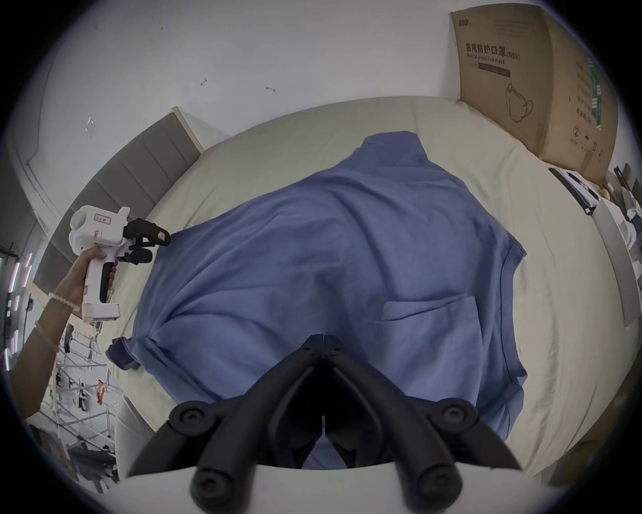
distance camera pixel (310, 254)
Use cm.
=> About 21.0 centimetres.
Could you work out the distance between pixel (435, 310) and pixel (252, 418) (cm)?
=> About 15.7 centimetres.
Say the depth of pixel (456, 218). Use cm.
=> About 18.8 centimetres.
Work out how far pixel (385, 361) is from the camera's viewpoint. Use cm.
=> About 13.2 centimetres.
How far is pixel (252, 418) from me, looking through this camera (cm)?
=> About 4.3 centimetres.
